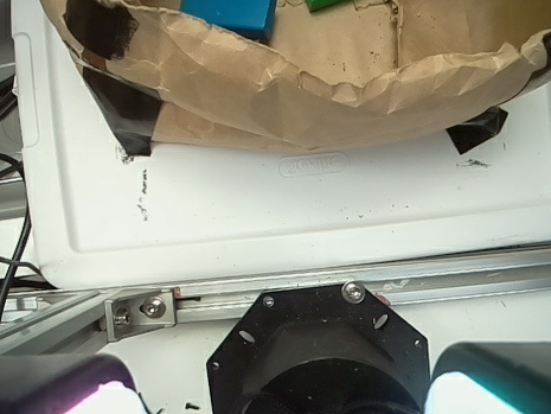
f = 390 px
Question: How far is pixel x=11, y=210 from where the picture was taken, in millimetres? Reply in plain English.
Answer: I'd estimate 301 millimetres.

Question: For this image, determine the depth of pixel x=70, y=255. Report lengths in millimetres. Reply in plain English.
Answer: Around 284 millimetres.

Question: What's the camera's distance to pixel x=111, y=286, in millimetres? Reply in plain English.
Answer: Depth: 282 millimetres.

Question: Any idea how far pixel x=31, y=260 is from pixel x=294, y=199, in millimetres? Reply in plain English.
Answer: About 208 millimetres.

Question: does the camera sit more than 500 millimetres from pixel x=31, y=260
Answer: Nope.

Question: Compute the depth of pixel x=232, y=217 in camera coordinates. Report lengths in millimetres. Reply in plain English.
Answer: Close to 286 millimetres.

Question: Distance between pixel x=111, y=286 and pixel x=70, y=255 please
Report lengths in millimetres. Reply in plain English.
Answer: They're about 39 millimetres apart.

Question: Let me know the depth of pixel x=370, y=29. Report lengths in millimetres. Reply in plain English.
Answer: Depth: 299 millimetres.

